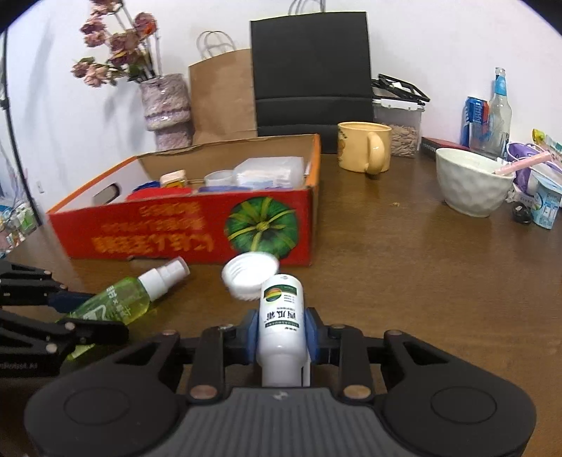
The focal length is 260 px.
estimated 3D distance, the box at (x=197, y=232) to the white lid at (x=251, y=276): 6.2cm
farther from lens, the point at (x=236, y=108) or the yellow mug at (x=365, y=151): the point at (x=236, y=108)
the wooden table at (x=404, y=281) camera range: 19.5cm
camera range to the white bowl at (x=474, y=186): 23.8cm
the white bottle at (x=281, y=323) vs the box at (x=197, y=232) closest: the white bottle
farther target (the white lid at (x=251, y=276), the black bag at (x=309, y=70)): the black bag
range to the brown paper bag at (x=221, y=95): 54.3cm
